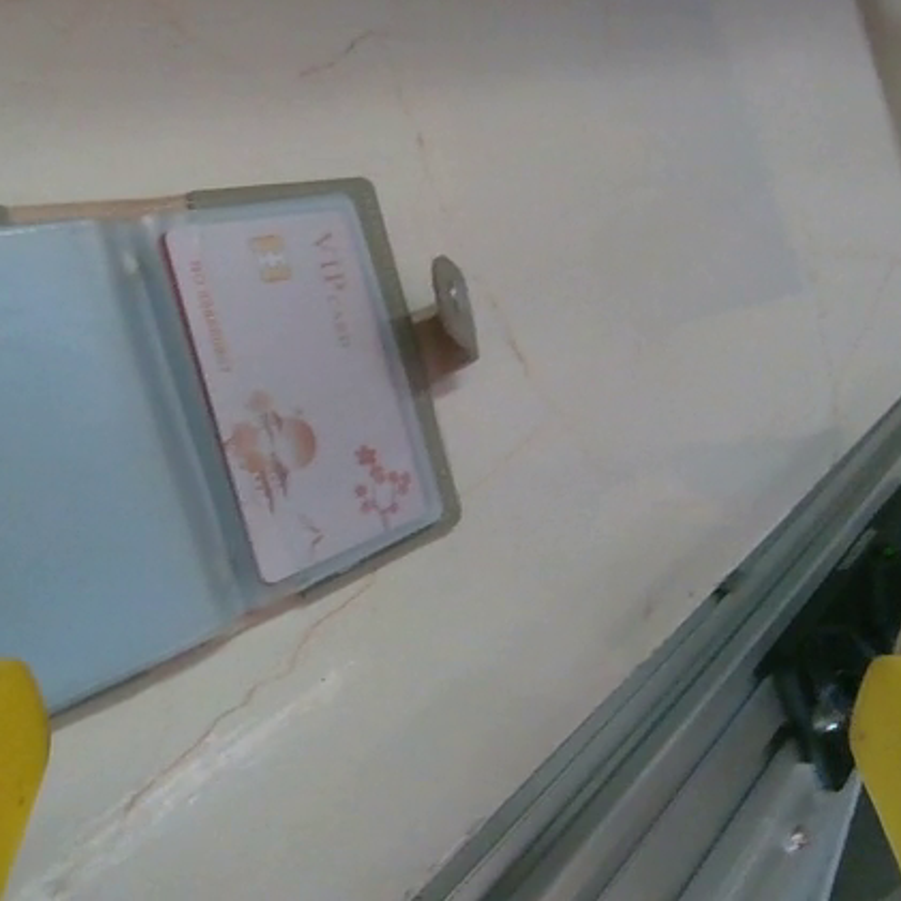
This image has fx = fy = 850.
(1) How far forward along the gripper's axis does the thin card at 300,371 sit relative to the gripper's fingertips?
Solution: About 12.3 centimetres.
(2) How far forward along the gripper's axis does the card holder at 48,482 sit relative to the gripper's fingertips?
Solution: About 7.6 centimetres.
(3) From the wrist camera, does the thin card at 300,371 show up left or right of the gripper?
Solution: Left, that's it.
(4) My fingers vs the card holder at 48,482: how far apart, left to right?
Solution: 8.1 centimetres left or so.
